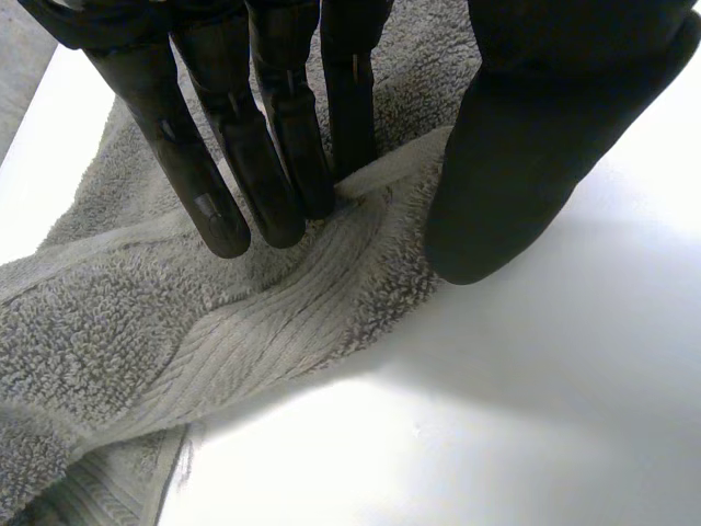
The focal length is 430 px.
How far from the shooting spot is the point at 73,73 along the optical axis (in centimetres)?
55.2

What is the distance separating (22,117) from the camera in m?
0.588

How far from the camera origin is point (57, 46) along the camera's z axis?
621 mm

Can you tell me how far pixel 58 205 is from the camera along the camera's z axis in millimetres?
457

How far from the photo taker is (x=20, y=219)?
48.2cm

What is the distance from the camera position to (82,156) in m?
0.472

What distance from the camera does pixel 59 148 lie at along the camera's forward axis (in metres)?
0.500
